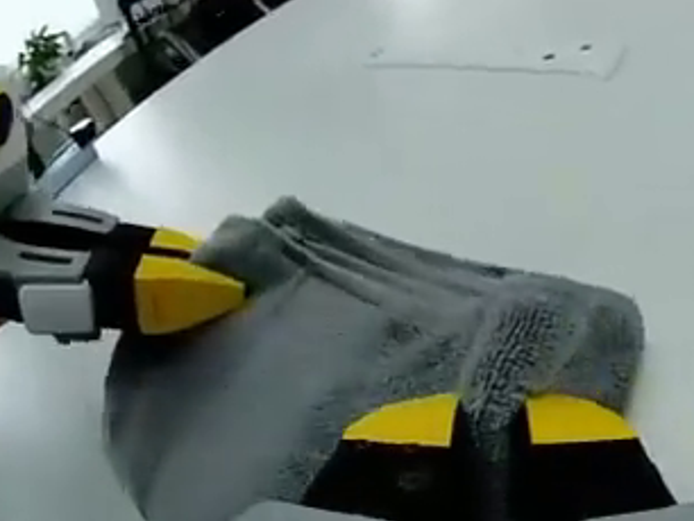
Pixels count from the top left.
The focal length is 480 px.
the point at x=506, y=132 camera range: 30.0 centimeters
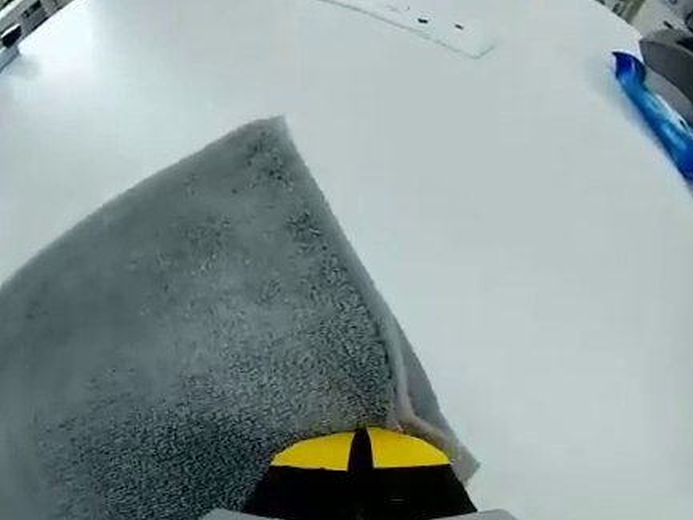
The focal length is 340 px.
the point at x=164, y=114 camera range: 18.2 centimeters
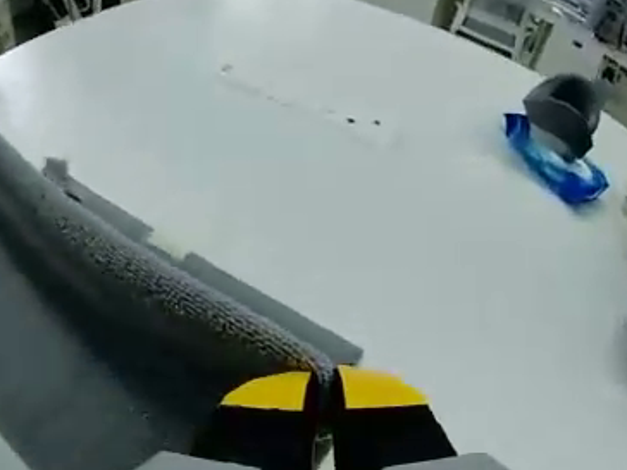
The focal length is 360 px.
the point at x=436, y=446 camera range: 6.8 centimeters
